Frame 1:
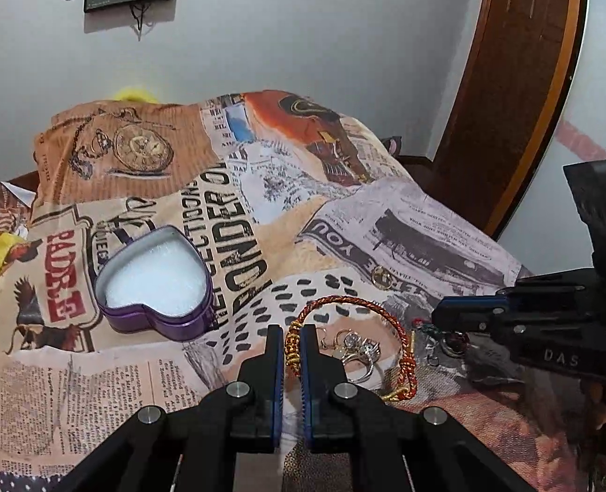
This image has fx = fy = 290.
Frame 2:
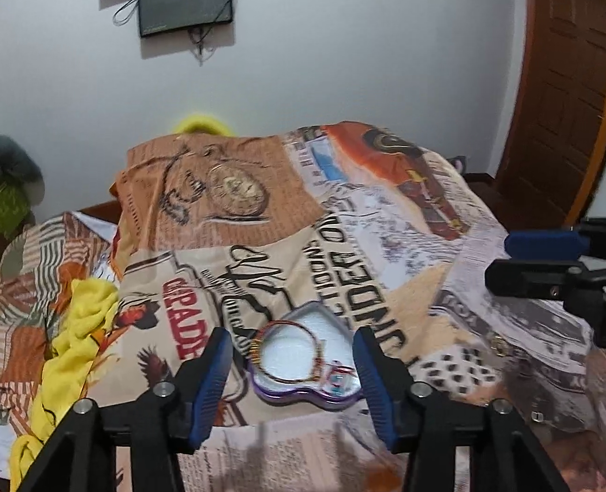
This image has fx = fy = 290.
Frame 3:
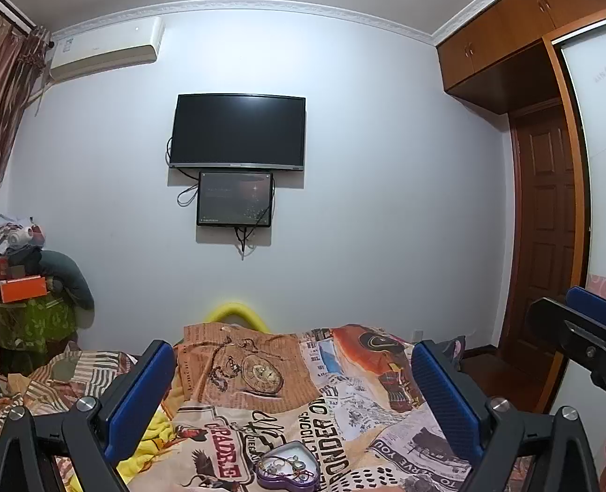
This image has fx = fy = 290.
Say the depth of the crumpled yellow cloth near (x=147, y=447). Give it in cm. about 39.0 cm
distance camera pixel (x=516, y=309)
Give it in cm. about 174.4 cm
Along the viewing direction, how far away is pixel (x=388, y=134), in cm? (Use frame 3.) about 167.3 cm
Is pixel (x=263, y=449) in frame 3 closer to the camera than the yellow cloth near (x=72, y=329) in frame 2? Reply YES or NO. NO
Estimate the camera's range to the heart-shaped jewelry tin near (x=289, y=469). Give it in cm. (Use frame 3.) about 34.8 cm
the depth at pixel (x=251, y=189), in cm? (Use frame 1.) about 36.1 cm
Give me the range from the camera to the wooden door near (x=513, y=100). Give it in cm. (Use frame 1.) about 128.4 cm
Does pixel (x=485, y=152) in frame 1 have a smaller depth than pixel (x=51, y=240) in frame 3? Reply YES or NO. NO
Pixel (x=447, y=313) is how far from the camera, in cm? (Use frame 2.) about 25.0 cm
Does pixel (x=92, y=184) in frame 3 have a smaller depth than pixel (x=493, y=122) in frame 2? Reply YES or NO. YES
